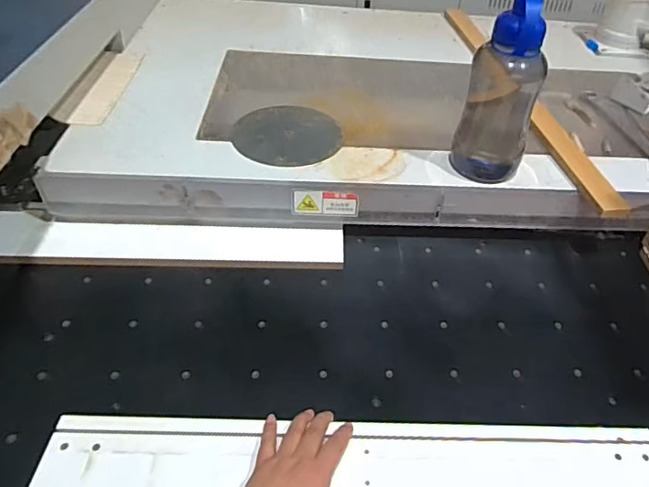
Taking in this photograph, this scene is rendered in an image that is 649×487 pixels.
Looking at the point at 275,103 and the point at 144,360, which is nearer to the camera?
the point at 144,360

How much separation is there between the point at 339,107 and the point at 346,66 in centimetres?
17.9

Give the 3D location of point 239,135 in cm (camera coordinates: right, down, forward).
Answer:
(-13.4, -17.3, 82.8)

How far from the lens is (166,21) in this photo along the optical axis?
1139mm

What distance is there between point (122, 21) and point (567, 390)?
1.024m

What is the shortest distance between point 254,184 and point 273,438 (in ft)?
1.161

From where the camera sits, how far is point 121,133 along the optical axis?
819mm

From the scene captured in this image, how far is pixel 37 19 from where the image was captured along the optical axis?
841 millimetres

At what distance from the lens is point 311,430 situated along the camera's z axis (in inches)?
22.28

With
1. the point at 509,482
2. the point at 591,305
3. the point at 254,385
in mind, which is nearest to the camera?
the point at 509,482

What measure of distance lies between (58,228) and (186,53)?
0.429 metres

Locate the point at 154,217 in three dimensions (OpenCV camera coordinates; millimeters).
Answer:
(-256, -42, 806)

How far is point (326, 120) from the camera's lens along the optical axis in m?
0.871

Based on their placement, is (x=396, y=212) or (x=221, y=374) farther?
(x=396, y=212)

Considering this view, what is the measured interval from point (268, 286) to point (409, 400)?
255mm

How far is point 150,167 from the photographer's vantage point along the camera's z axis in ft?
2.472

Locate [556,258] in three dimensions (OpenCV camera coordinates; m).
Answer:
(0.375, 0.024, 0.803)

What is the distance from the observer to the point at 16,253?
0.780m

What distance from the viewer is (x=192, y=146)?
31.48 inches

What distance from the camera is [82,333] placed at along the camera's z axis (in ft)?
2.285

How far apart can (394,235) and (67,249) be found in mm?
496

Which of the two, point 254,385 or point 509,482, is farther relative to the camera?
point 254,385

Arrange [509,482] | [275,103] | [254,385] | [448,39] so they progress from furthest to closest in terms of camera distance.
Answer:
[448,39], [275,103], [254,385], [509,482]
